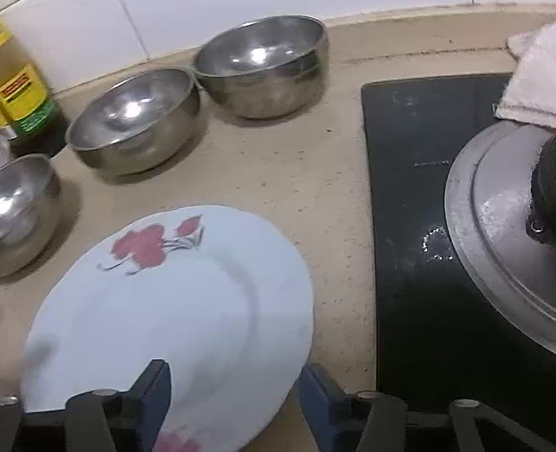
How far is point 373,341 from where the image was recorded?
0.709ft

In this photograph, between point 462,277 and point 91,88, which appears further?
point 91,88

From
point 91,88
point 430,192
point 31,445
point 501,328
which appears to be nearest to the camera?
point 31,445

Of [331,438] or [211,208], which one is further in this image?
[211,208]

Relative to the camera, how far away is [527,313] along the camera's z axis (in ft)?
0.628

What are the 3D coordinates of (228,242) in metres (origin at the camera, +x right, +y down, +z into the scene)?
(-0.029, 0.009, 0.268)

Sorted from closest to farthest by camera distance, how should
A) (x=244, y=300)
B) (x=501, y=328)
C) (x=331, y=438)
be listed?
(x=331, y=438) < (x=501, y=328) < (x=244, y=300)

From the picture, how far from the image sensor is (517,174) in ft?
0.814

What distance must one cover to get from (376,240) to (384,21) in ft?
0.791

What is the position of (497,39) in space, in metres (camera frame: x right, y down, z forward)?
(0.214, -0.183, 0.374)

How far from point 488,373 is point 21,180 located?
14.59 inches

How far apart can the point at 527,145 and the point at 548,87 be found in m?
0.068

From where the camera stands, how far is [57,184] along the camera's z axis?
1.042 ft

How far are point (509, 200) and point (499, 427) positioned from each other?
0.630ft

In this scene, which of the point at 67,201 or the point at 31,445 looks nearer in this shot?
the point at 31,445

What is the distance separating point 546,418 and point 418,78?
286mm

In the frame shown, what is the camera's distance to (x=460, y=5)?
370 millimetres

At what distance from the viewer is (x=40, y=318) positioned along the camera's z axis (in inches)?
10.29

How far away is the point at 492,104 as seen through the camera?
1.025 feet

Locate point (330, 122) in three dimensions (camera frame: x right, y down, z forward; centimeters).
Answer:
(4.2, -8.2, 35.2)

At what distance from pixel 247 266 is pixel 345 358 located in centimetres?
7.6

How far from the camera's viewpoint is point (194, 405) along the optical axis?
7.94 inches

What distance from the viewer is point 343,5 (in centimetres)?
38.8
